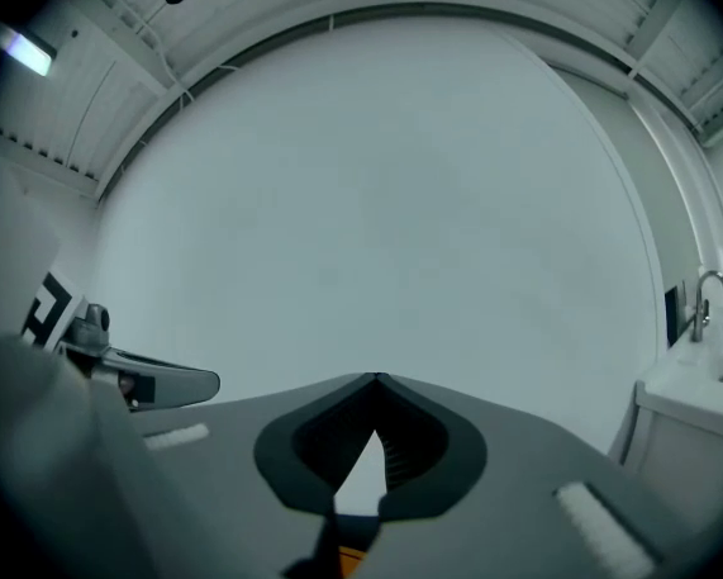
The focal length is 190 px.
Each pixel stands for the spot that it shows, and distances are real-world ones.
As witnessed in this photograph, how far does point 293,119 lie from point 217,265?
48.6 centimetres

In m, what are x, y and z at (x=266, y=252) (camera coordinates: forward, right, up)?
(0.421, -0.222, 0.084)

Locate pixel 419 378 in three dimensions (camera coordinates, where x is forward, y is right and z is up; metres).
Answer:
(0.326, 0.105, -0.165)

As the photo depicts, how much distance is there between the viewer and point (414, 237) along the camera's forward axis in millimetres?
351

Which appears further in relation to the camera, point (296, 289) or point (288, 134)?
point (288, 134)

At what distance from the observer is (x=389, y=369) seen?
33.9cm

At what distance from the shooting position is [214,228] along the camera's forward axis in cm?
47.4

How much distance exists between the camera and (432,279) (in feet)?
1.11

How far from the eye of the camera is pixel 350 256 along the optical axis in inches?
14.79

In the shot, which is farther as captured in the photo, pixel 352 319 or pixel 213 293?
pixel 213 293

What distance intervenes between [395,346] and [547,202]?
463mm

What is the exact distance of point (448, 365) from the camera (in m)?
0.32

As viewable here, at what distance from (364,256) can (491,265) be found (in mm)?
249

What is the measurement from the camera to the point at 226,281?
1.453 feet

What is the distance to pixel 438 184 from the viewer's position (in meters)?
0.35

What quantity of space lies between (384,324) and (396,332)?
0.090 ft

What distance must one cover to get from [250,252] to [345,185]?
27.6 centimetres

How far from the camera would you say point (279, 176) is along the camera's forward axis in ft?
1.43

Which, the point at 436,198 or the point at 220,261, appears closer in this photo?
the point at 436,198

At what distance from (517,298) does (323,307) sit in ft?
1.24

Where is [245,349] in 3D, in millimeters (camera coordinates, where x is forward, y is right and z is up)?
(414, -278, -141)
